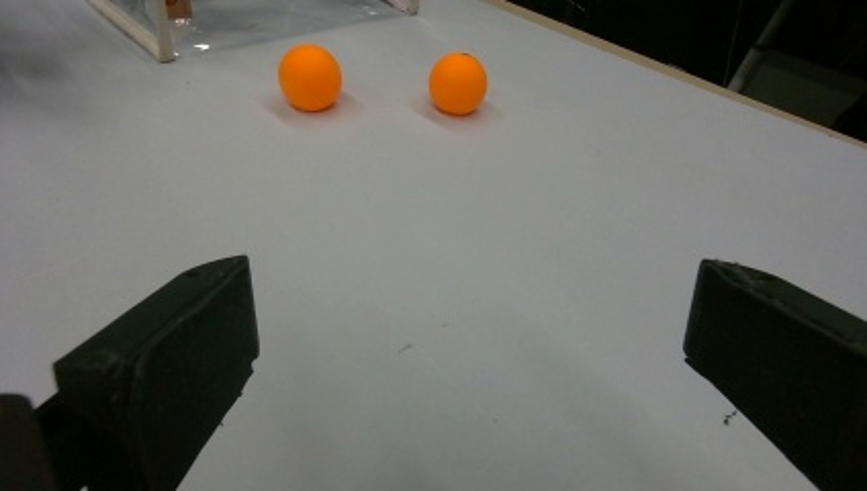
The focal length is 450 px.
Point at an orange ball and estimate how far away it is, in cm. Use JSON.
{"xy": [307, 72], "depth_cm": 26.9}
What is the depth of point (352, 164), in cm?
25.4
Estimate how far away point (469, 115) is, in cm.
31.1
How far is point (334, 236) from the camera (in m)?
0.212
